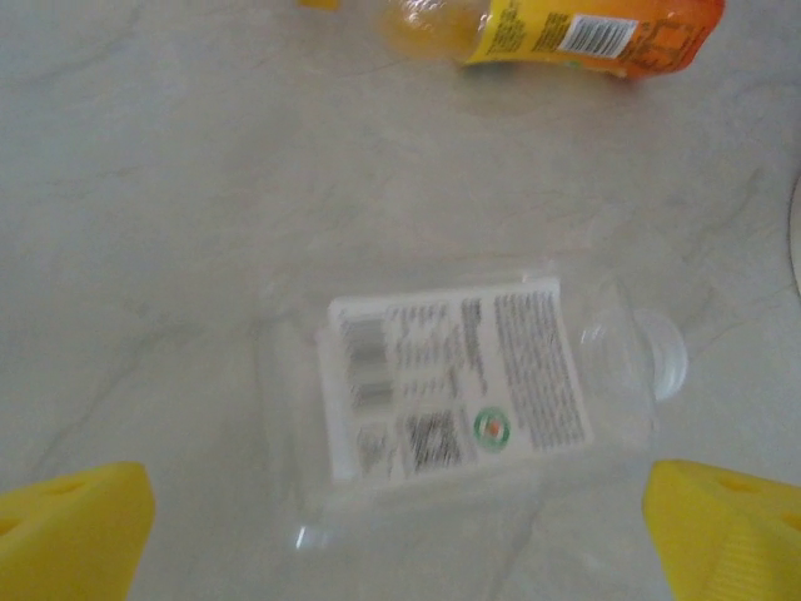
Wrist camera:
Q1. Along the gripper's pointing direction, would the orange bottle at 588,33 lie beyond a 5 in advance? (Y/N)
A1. Y

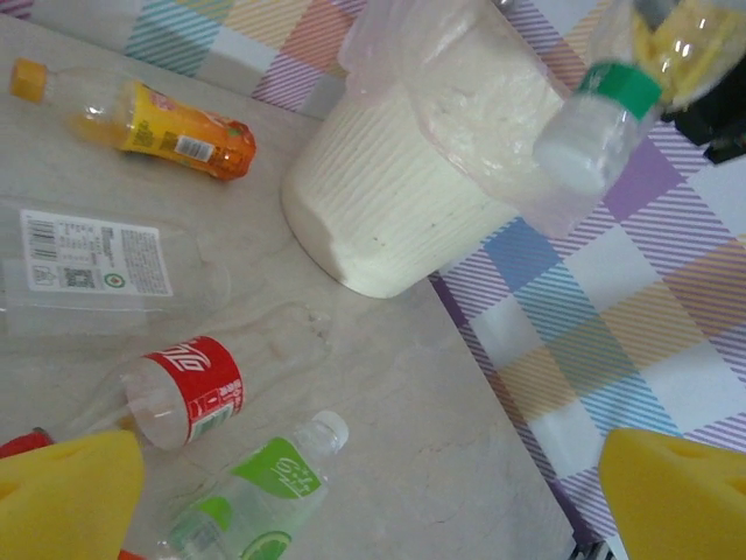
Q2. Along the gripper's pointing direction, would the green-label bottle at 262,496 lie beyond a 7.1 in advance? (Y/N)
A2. N

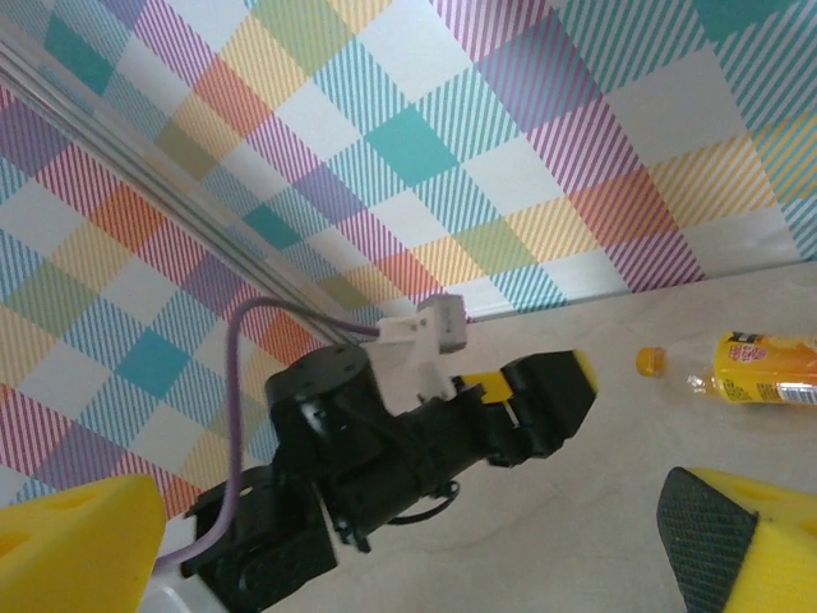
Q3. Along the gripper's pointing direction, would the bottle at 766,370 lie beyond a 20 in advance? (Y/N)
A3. N

